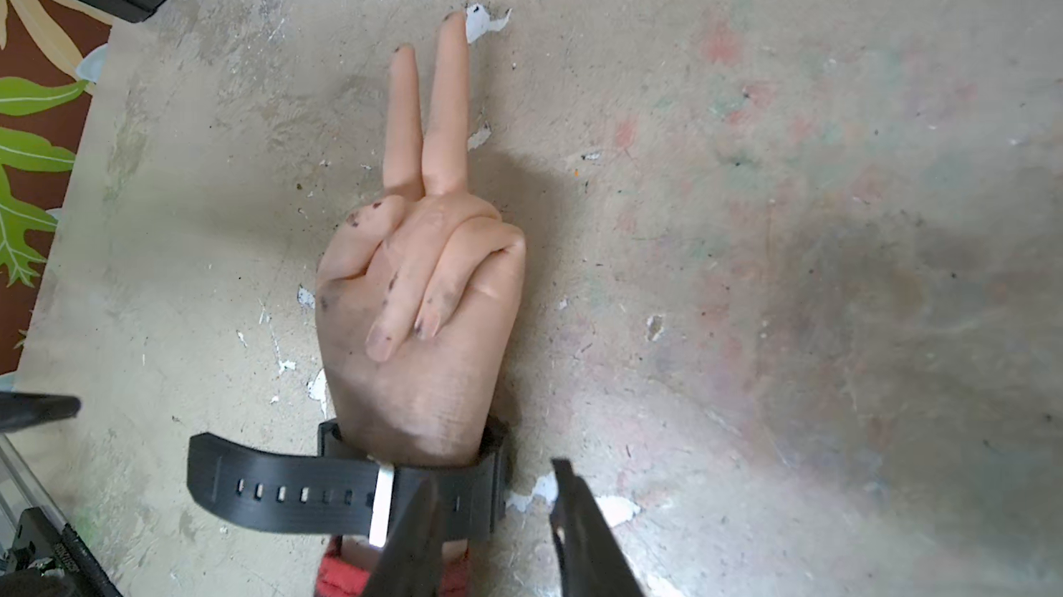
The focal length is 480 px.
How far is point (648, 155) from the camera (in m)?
0.19
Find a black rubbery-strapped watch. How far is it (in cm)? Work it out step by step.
Location: (333, 492)
Endpoints: (187, 485), (508, 479)
Apparent span = sqrt((508 - 187)**2 + (485 - 479)**2) = 321 px
True span ~ 10.9 cm
Depth = focal length * true span / apparent span = 480 * 10.9 / 321 = 16.3 cm
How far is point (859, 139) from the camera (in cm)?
15.7
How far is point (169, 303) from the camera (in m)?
0.38
